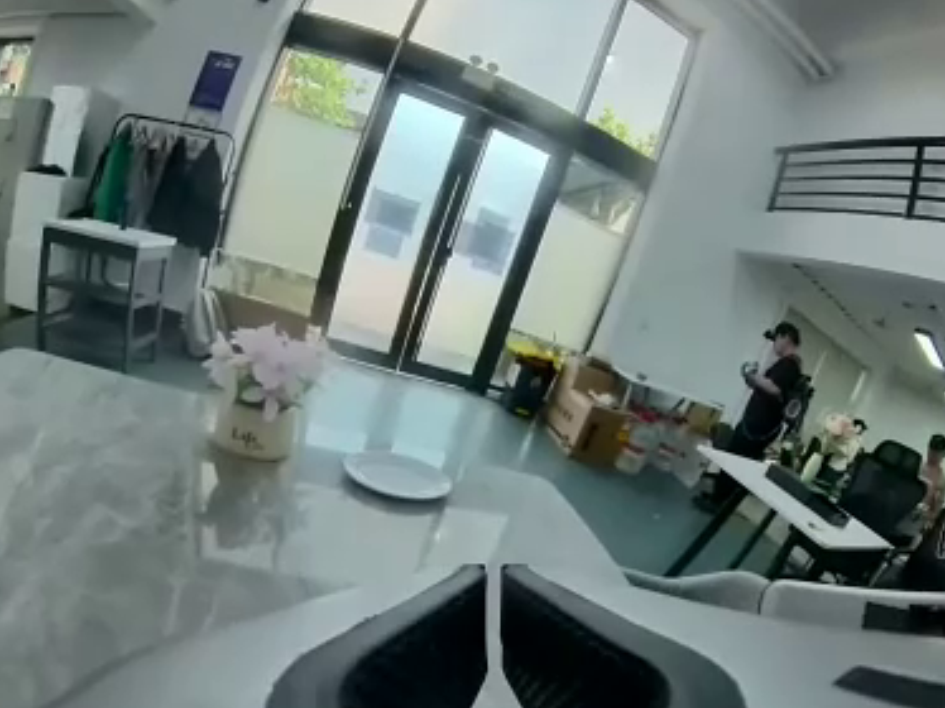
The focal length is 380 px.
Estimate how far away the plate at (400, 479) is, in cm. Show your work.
Real size ≈ 17.2 cm
Edge pixels: (344, 460), (447, 495)
Size in pixels = √((447 - 344)² + (495 - 460)²) = 109 px
Distance from the camera = focal length · real size / size in pixels = 380 · 17.2 / 109 = 60.0 cm
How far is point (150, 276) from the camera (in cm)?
168.2
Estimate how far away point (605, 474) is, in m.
2.83
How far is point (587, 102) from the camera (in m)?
2.94
